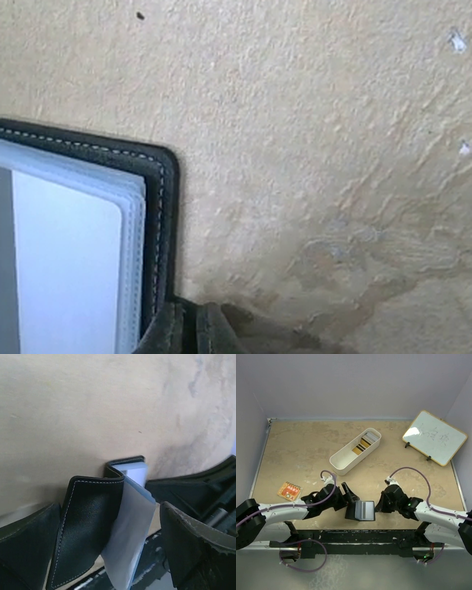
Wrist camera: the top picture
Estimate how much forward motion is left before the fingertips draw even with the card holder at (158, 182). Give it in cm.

2.2

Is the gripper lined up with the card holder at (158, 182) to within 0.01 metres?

No

